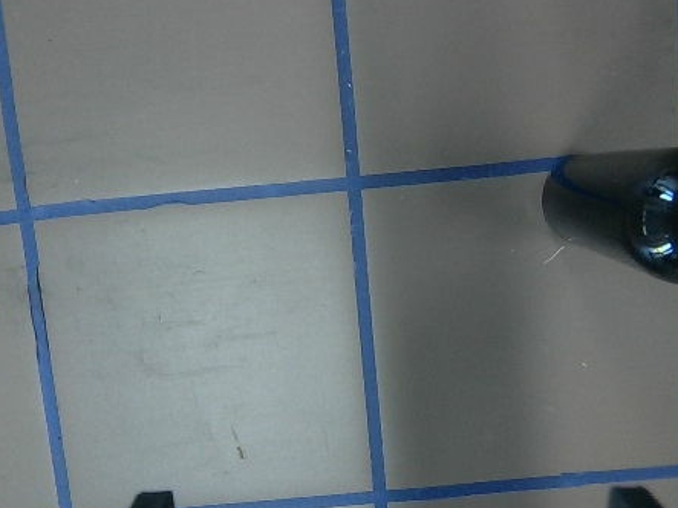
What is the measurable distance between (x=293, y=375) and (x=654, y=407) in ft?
0.892

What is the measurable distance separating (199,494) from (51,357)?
154 mm

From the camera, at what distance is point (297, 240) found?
519mm

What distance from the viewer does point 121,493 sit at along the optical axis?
54.4cm

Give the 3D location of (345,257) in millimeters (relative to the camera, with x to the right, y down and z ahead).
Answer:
(4, 3, 520)

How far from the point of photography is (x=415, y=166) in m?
0.511

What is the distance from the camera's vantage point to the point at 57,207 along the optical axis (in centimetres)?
51.6

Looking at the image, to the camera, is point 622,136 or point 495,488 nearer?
point 622,136

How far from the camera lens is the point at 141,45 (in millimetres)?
501

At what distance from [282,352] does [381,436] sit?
0.325 ft

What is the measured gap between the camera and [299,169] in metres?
0.512

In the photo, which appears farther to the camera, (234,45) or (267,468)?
(267,468)

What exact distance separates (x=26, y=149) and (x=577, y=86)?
39.8cm

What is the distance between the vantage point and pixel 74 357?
0.530 metres

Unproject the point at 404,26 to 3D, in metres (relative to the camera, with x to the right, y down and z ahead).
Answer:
(0.046, -0.161, 0.499)

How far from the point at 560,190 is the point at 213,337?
0.269 metres

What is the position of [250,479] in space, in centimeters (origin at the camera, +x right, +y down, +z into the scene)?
(-6.8, 17.3, 54.2)

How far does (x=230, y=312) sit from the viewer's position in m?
0.526

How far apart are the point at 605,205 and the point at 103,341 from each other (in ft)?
1.190

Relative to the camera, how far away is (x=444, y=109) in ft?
1.661
